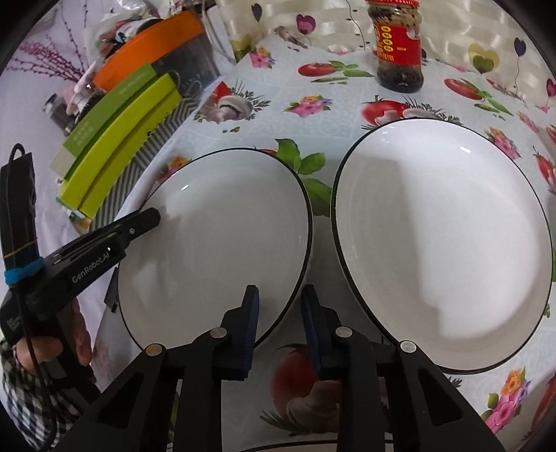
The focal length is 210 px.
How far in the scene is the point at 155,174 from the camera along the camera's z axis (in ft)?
0.95

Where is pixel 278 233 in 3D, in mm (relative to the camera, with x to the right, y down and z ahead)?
(1, -2, 146)

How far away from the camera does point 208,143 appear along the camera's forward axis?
24.4 cm

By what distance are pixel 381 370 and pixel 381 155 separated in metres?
0.13

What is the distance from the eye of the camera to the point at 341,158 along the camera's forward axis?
170 mm

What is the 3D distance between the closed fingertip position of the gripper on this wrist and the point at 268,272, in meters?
0.02

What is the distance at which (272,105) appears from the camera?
0.25 m

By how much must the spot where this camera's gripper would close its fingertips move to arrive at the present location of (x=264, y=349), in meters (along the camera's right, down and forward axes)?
(-0.009, 0.036, -0.006)

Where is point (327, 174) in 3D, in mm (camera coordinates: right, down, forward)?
(41, -50, 167)

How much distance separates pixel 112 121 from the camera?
0.22 metres

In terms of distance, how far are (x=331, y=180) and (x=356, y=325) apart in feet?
0.36

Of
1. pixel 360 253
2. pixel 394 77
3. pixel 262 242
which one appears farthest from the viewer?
pixel 394 77

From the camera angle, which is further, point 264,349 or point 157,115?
point 157,115

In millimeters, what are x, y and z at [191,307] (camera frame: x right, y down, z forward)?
(-66, 55, 150)

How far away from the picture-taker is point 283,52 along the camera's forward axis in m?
0.29

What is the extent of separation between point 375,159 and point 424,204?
0.160 ft

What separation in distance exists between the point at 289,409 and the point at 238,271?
10.2 centimetres

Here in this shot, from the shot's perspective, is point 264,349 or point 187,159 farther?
point 187,159

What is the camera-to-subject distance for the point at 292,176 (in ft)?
0.46

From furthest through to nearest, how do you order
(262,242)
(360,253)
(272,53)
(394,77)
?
(272,53)
(394,77)
(262,242)
(360,253)

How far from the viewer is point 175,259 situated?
17.3cm

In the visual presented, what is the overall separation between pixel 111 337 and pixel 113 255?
14.0 centimetres

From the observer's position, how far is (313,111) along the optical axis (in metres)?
0.21

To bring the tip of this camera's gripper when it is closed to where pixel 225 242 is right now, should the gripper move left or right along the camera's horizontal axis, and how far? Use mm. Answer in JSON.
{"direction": "left", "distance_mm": 42}

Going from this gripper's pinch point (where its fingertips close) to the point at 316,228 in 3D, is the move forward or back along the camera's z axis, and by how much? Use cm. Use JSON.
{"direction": "forward", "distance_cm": 2.0}

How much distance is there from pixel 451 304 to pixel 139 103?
445 mm

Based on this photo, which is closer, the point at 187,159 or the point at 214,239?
the point at 214,239
